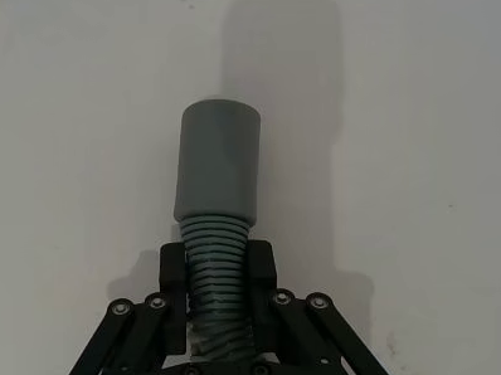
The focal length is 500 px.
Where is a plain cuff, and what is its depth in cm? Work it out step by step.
Location: (219, 160)
Endpoints: (179, 159), (258, 163)
Size in pixels = sqrt((258 - 179)^2 + (163 - 159)^2) = 79 px
Real size ≈ 2.8 cm
Distance from the camera = focal length * real size / size in pixels = 500 * 2.8 / 79 = 17.7 cm
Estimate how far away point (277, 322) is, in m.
0.149
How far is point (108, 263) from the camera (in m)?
0.185
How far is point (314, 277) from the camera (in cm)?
16.9
